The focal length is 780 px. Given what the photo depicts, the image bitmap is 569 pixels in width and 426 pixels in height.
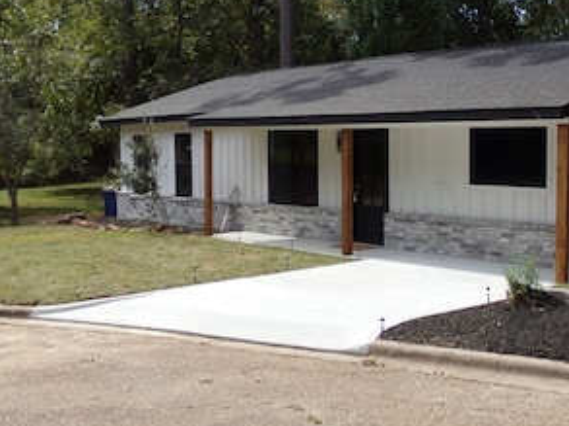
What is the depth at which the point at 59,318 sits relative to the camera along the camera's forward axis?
949cm

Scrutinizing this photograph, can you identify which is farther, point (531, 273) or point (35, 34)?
point (35, 34)

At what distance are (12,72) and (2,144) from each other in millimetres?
2337

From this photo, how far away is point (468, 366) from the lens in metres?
6.40

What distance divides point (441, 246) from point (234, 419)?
791cm

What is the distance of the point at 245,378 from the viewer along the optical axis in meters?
6.48

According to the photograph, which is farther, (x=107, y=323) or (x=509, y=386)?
(x=107, y=323)

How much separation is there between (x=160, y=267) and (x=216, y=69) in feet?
61.2

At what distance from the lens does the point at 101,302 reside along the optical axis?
33.0 ft

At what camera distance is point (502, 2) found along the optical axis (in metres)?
25.0

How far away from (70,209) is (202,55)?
8863 mm

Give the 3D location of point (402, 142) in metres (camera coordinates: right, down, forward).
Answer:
(2.07, -1.22, 13.50)

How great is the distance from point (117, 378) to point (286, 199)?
9776 mm

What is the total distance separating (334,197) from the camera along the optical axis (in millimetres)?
15137

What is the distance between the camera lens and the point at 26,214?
23.8m

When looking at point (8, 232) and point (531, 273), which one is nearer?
point (531, 273)

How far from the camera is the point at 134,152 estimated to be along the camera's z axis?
19987 mm

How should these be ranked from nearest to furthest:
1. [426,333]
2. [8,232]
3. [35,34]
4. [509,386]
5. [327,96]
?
1. [509,386]
2. [426,333]
3. [327,96]
4. [8,232]
5. [35,34]

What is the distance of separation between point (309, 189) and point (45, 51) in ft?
34.5

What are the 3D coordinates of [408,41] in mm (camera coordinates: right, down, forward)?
(3949, -5456, 24449)

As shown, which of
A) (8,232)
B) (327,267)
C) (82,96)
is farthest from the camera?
(82,96)

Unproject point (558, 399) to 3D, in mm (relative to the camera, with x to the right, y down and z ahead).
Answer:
(1946, 1336, 5407)

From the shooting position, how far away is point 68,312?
9.67 meters
